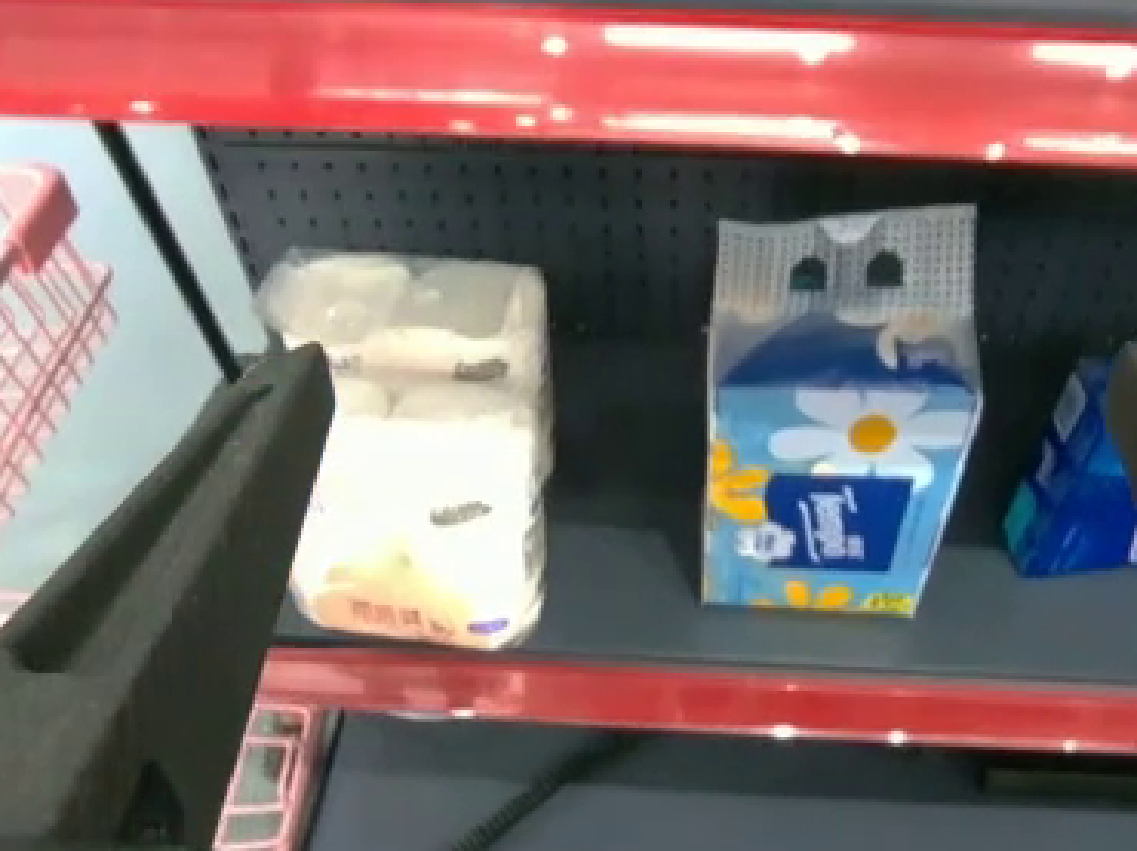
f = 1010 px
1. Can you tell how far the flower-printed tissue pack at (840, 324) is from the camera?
20.4 inches
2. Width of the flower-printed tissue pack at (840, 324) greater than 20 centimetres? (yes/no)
no
